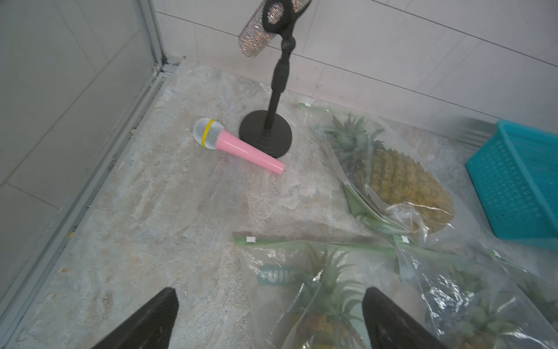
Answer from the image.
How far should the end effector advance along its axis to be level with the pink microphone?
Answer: approximately 27.7 cm
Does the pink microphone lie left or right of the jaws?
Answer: left
